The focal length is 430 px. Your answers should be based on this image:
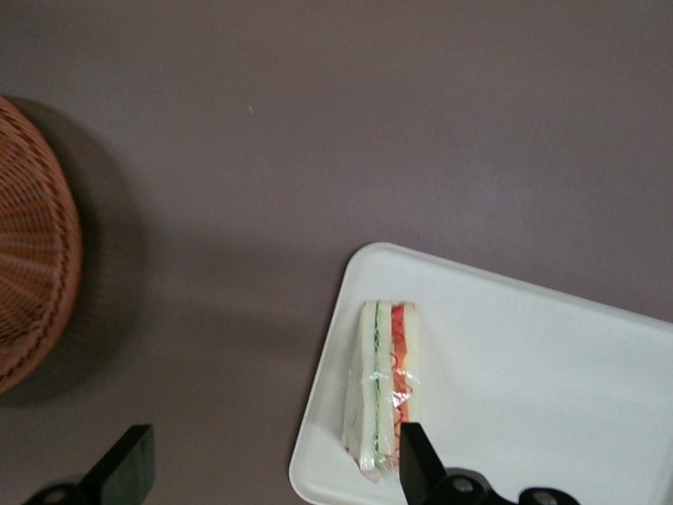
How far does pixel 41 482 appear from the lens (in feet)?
1.363

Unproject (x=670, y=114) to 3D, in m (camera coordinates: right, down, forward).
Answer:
(0.307, -0.126, 0.392)

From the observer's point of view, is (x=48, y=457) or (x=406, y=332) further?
(x=48, y=457)

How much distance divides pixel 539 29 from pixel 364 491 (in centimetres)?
46.6

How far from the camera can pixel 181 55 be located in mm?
392

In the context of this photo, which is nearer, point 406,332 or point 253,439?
point 406,332

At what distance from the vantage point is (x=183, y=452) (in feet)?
1.359

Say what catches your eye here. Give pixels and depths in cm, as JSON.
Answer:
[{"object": "sandwich", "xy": [385, 391], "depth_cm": 34.9}, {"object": "tray", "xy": [533, 376], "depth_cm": 40.5}]

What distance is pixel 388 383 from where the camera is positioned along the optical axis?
13.93 inches

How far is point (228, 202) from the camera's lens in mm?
400

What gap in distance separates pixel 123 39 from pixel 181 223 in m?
0.175

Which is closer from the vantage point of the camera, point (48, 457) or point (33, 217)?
point (33, 217)

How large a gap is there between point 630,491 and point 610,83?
39.2 cm

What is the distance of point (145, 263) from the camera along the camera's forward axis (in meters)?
0.403

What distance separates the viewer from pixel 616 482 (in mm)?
411

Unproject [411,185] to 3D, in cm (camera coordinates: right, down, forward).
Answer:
(7.0, -6.2, 39.7)

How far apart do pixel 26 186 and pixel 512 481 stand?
0.533 metres

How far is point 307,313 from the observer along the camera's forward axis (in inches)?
15.97
